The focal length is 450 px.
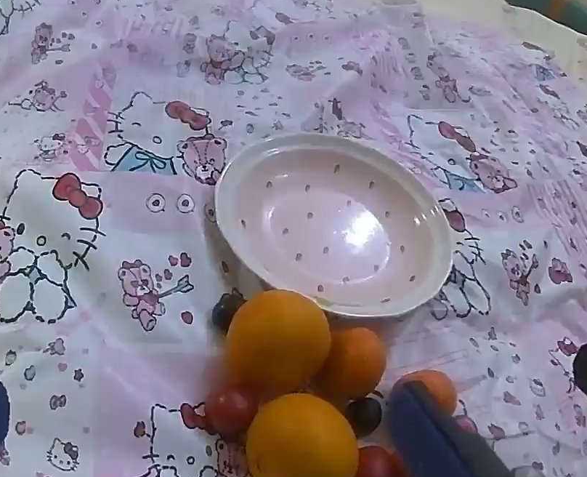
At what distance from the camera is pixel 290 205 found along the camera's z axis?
15.24 inches

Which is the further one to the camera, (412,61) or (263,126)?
(412,61)

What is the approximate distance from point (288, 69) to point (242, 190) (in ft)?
0.807

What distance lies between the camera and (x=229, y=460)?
8.77 inches

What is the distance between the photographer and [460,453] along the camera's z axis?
78mm

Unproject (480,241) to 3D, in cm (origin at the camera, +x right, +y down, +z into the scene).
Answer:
(17.9, 0.2, 40.0)

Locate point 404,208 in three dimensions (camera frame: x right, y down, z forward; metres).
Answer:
(0.103, -0.028, 0.405)

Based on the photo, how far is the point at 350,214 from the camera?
0.398 m

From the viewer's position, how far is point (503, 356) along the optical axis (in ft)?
1.052

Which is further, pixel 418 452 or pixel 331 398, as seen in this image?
pixel 331 398

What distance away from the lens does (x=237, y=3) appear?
0.610 meters

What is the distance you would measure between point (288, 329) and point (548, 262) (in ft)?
1.029

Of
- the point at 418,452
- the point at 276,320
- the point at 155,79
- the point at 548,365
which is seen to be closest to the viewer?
the point at 418,452

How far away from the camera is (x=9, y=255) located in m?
0.249

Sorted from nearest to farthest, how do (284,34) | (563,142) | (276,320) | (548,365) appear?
(276,320), (548,365), (284,34), (563,142)

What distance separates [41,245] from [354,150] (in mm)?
293

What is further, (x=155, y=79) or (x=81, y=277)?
(x=155, y=79)

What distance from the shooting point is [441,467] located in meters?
0.082

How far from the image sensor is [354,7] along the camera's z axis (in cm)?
80.8

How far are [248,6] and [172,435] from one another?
2.049 ft

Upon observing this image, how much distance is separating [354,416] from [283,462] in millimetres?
76

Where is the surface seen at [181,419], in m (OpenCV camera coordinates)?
(-0.059, 0.100, 0.227)

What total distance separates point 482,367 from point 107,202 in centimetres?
30.8
